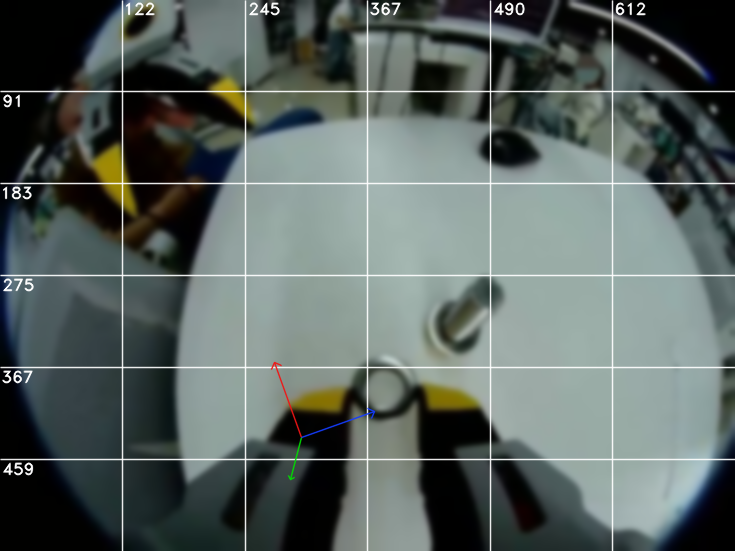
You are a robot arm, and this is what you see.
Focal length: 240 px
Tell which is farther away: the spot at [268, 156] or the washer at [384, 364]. spot at [268, 156]
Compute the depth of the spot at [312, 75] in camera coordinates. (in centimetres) 287.9
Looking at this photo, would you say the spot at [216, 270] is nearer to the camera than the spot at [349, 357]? No.
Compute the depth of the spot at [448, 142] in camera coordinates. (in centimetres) 28.5
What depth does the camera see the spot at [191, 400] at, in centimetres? 13.4
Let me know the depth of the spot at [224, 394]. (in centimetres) 14.0
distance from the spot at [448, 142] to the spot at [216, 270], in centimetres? 31.9
